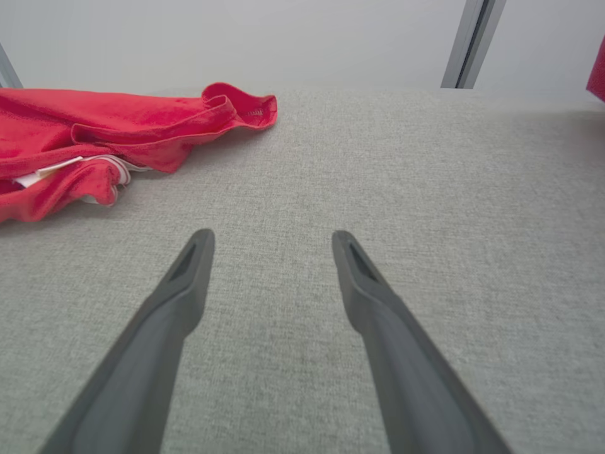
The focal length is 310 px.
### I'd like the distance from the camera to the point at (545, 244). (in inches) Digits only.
6.8

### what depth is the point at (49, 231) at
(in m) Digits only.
0.192

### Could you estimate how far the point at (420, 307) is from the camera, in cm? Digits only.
15.1

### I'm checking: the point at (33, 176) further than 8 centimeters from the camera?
Yes

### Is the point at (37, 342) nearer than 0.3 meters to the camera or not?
Yes

